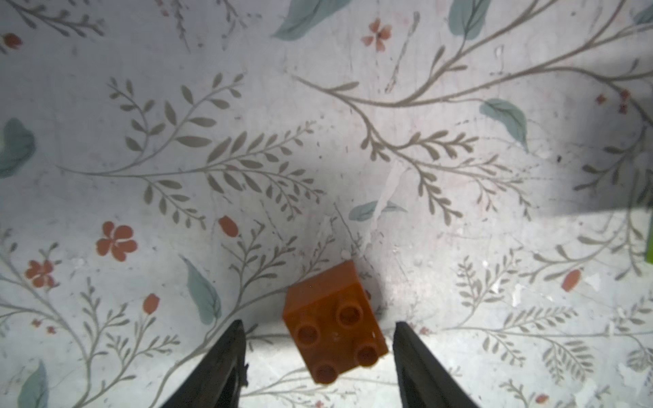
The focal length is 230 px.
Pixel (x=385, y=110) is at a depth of 0.092m.
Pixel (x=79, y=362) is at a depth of 0.105m.
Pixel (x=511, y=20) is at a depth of 0.088m.
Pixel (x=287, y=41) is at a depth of 0.087m.
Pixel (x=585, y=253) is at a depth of 0.105m.
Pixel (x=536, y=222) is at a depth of 0.102m.
